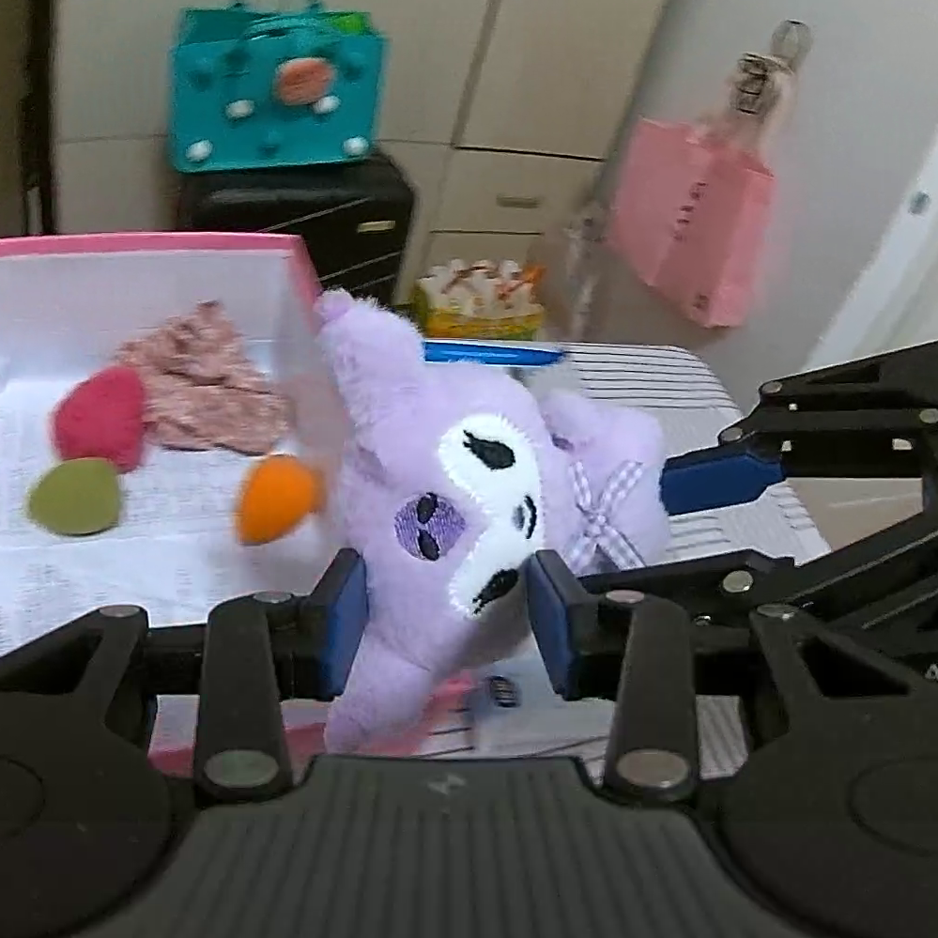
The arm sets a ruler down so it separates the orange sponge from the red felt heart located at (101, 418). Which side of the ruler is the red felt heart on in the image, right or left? left
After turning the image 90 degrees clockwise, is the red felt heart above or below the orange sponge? above
